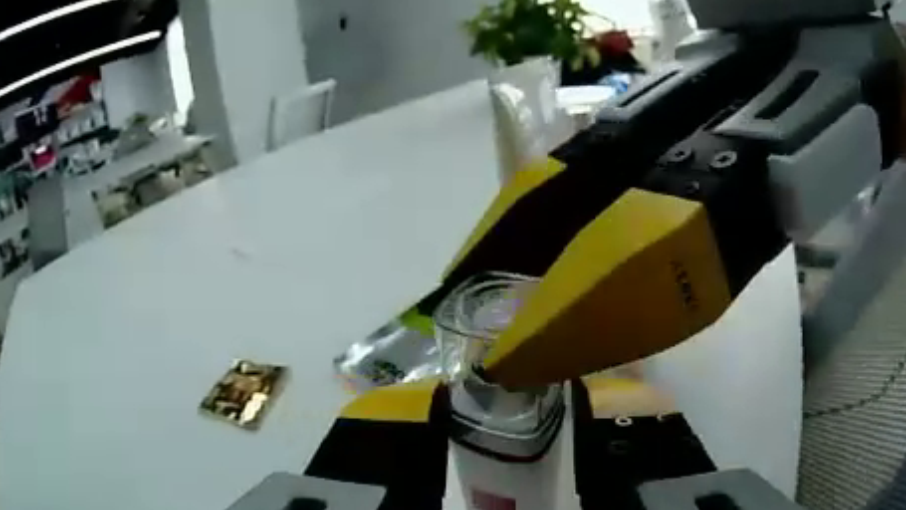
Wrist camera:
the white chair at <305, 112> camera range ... 127.0 cm
